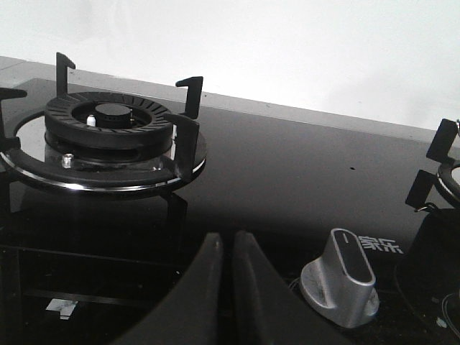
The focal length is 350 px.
How much should the end effector move right or left, up or down, and forward or back to get to the silver knob? Roughly is fine. 57mm right, 44mm down and 45mm forward, gripper frame.
Checking: how far is the empty burner from my camera right now? Roughly is fine. I'd say 303mm.
Left or right: which way must the jaws travel to line up with the empty burner? left
